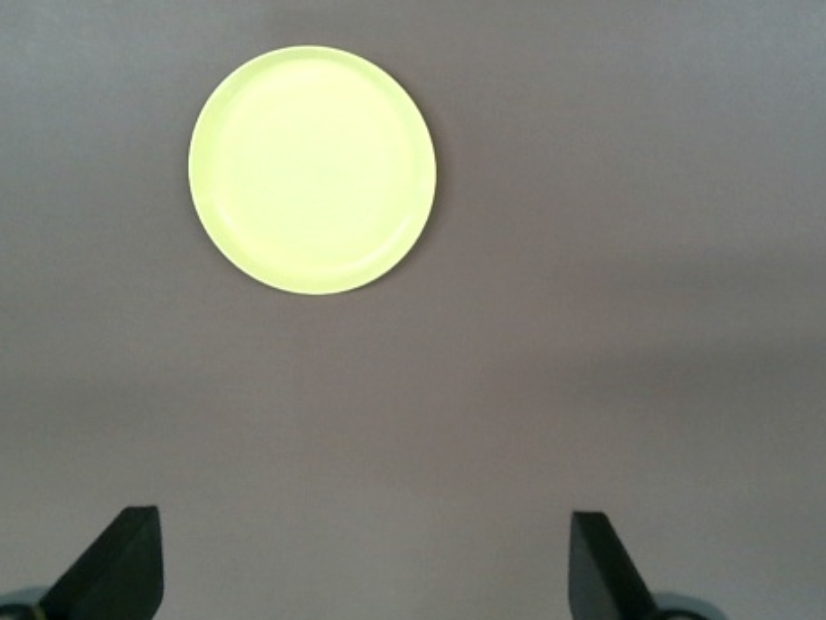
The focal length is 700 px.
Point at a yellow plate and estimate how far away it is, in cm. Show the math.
Position in the image: (313, 155)
Edge pixels: (189, 170), (435, 170)
Apparent span = 435 - 189 = 246 px
Physical span: about 18.6 cm
Distance = focal length * physical span / apparent span = 700 * 18.6 / 246 = 52.9 cm
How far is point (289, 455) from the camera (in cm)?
59.2
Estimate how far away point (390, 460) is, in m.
0.593
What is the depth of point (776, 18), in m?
0.510
